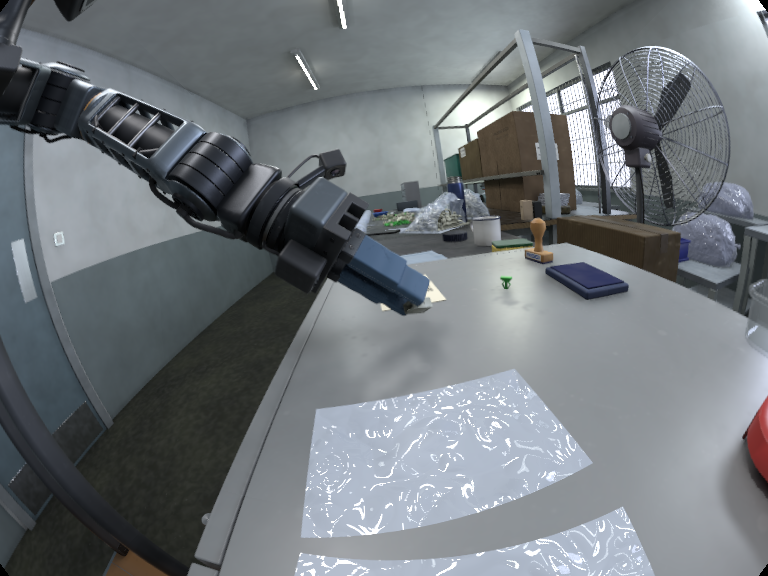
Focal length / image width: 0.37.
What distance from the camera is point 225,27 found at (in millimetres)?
1440

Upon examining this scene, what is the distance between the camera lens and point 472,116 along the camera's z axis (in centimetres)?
407.0

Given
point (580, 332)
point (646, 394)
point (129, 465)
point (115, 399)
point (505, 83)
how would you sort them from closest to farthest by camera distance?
point (646, 394)
point (580, 332)
point (129, 465)
point (115, 399)
point (505, 83)

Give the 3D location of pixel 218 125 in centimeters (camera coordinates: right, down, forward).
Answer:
(-231.3, -227.1, 306.1)

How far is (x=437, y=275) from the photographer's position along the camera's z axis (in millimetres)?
447

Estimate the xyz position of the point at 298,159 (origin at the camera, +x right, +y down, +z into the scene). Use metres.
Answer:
(-1.414, -2.124, 4.241)

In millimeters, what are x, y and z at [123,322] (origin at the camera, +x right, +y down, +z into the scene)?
(-1957, 259, 1497)

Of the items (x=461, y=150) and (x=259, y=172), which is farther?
(x=461, y=150)

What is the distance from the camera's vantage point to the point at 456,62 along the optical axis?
3.017m

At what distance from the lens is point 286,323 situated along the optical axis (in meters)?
2.457

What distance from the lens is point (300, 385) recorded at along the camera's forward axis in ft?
0.716

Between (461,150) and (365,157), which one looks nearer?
(461,150)

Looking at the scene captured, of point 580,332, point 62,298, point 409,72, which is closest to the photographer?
point 580,332

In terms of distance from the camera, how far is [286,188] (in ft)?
0.708

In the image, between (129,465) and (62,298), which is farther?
(62,298)

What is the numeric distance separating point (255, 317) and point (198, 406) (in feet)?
4.677

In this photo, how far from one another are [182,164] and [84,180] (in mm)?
2248

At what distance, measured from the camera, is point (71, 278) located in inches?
40.69

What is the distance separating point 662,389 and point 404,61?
417.5cm

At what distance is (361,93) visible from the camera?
392.2 cm

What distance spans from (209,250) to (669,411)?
3.588 meters

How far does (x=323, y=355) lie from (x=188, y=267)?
115.91 inches

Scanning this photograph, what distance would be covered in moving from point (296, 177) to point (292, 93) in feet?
4.640
